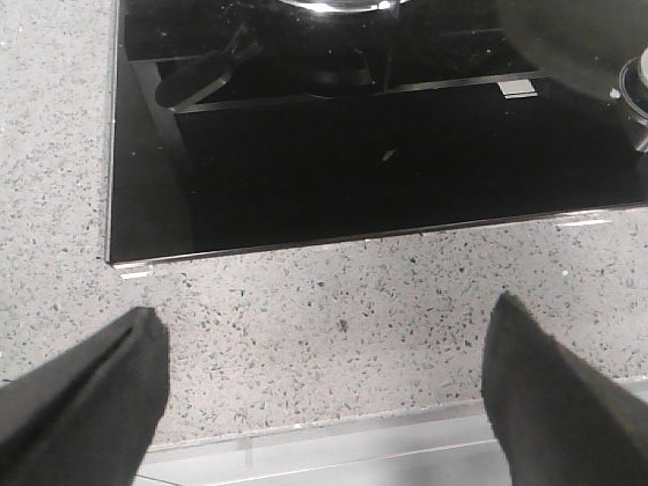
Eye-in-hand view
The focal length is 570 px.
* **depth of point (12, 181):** 30cm
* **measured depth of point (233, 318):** 27cm
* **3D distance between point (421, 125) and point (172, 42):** 16cm
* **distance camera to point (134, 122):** 32cm
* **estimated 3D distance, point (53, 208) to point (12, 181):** 3cm
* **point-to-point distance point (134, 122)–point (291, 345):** 15cm
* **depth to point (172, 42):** 34cm
